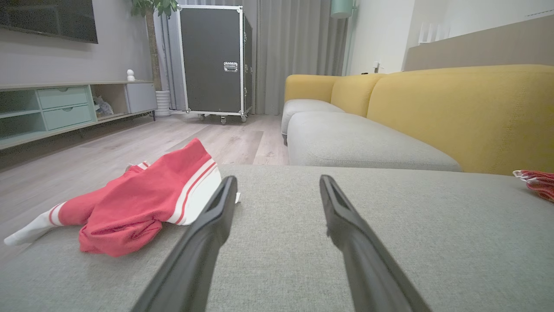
**What's the distance from my viewpoint to the surface at <59, 188>?
a) 1.9 metres b) 1.1 metres**
b)

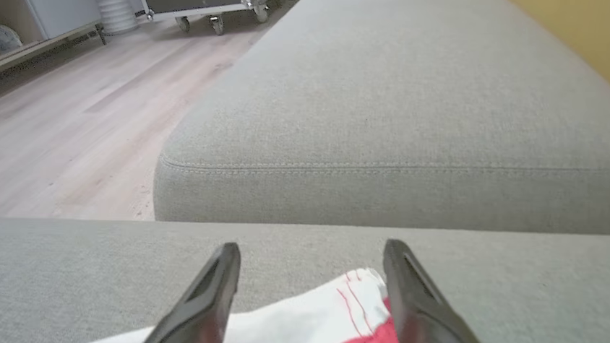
**What's the distance from my viewpoint to the surface at <53, 263>?
a) 0.1 metres b) 0.2 metres**
b)

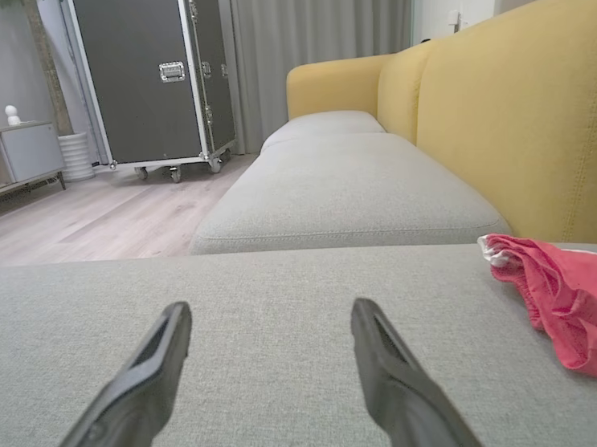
**What's the distance from my viewpoint to the surface at <197, 221>?
a) 1.0 metres b) 1.9 metres**
b)

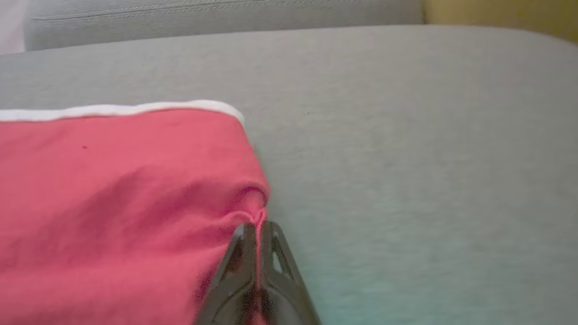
**What's the distance from my viewpoint to the surface at <370, 132>?
a) 0.1 metres b) 0.2 metres c) 0.3 metres d) 0.4 metres**
b)

